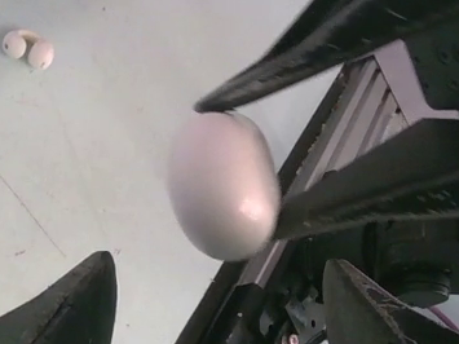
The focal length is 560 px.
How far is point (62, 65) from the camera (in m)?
0.339
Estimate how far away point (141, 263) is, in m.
0.354
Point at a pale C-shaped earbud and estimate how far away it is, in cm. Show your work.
Position in the image: (22, 40)
Opposite edges: (4, 36), (51, 57)
Span in the image = sqrt((51 - 4)^2 + (57 - 36)^2) = 51 px
Actual span ≈ 2.7 cm
Depth = focal length * actual span / span in the image = 560 * 2.7 / 51 = 29.6 cm
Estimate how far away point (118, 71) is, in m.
0.372
